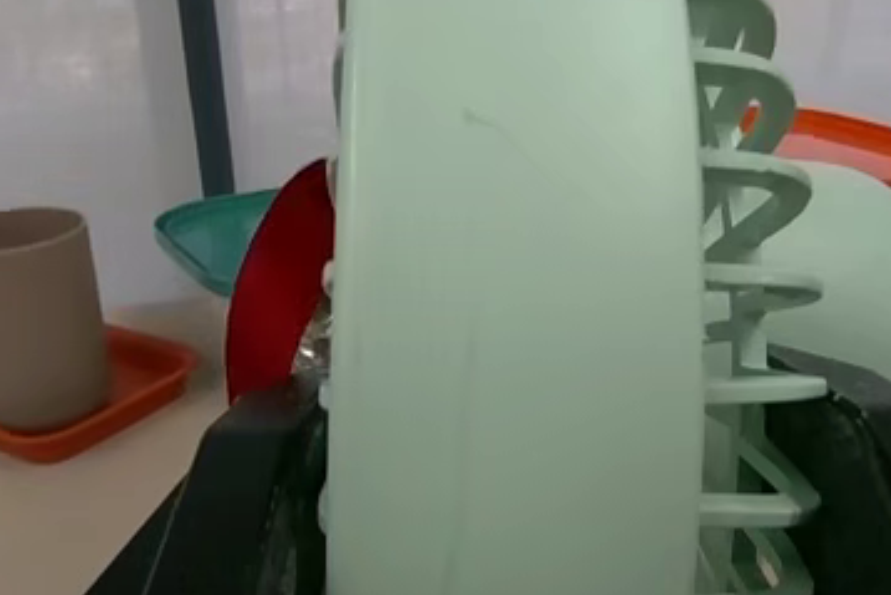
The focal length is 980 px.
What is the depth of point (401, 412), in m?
0.063
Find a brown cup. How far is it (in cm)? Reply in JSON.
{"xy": [16, 270], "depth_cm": 45.3}
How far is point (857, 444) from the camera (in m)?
0.073
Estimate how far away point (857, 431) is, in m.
0.074
